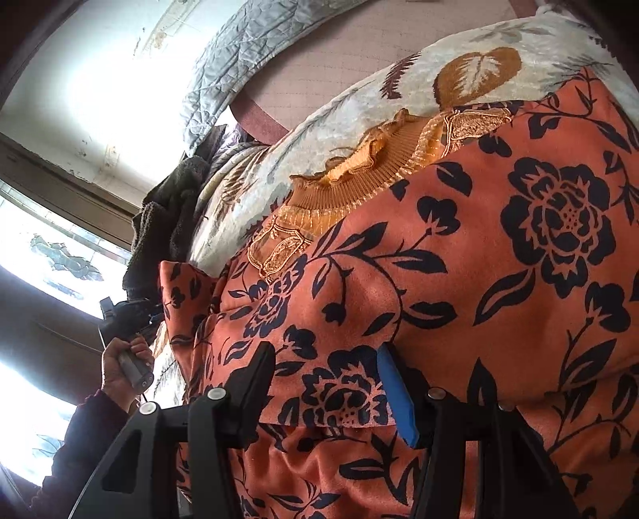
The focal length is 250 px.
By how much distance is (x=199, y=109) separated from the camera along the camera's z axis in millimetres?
382

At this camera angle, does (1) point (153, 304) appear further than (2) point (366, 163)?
Yes

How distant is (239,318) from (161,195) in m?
0.576

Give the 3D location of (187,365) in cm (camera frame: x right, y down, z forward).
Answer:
(-16.2, 10.0, 24.6)

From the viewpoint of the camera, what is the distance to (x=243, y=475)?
147mm

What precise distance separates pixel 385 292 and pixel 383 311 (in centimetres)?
1.0

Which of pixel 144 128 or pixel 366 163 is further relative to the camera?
pixel 144 128

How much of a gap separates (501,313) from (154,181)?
1.353 m

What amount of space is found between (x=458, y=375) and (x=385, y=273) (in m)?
0.064

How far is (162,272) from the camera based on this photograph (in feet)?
0.952

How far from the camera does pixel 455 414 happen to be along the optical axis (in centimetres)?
6.3

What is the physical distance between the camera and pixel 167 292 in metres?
0.278

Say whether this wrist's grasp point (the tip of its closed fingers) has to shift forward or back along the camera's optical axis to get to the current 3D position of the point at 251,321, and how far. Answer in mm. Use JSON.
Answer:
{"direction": "forward", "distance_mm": 60}

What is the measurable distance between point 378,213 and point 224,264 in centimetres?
28.4

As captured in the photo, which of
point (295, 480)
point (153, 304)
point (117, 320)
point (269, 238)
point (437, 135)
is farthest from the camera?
point (153, 304)

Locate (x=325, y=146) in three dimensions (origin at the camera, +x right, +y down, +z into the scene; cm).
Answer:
(0.2, -17.8, 28.9)

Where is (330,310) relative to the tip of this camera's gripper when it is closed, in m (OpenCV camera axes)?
(0.002, -0.021, 0.007)

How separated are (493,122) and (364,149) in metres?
0.106

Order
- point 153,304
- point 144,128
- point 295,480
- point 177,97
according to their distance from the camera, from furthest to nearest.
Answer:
point 144,128
point 177,97
point 153,304
point 295,480

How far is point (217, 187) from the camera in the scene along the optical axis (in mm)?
543

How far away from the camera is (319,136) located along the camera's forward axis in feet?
1.036

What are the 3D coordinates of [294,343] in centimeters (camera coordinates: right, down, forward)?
(-1.8, 3.7, 14.4)

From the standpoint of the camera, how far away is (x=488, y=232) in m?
0.098

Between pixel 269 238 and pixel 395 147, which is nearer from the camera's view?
pixel 395 147

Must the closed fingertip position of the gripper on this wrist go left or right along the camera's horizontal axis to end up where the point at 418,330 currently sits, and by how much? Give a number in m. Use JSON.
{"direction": "right", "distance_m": 0.044}

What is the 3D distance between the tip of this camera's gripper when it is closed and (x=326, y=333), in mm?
10

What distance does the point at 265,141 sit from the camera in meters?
0.519
